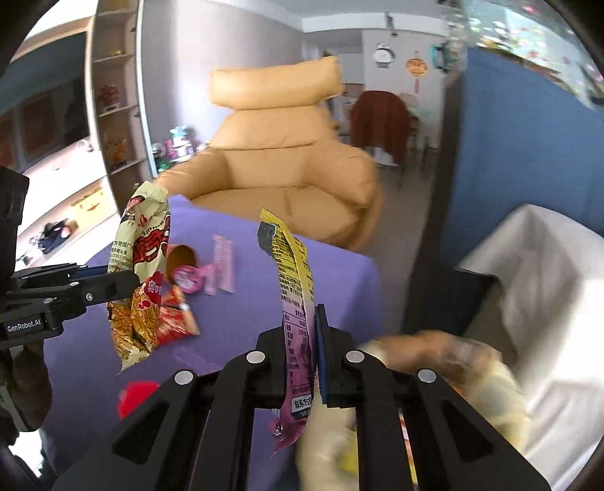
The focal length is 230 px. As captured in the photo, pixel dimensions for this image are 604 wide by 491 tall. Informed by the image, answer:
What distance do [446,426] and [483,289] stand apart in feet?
1.830

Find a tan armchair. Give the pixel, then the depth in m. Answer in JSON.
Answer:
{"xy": [279, 159], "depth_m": 0.915}

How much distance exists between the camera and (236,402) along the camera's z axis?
5.6 cm

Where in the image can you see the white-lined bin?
[547, 264]

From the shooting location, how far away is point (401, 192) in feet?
6.719

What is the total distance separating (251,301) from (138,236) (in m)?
0.194

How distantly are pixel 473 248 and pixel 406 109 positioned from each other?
1.720 metres

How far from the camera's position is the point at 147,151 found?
57.50 inches

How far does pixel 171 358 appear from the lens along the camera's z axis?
0.237m

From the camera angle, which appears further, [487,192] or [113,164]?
[113,164]

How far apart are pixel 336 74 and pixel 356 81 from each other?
423.2 cm

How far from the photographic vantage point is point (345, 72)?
394.7cm

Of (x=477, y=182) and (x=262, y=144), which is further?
(x=262, y=144)

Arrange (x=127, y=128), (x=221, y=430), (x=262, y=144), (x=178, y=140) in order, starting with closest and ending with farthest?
(x=221, y=430)
(x=262, y=144)
(x=127, y=128)
(x=178, y=140)

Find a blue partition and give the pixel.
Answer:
(509, 150)

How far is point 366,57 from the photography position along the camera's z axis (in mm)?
2940

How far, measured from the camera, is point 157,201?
16.4 cm

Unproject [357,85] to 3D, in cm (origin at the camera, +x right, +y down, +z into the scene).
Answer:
(110.2, -339.9, 373.5)

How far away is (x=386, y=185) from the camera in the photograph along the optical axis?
2.185 m

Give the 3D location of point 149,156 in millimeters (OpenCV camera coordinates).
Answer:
(-1251, -800, 1482)
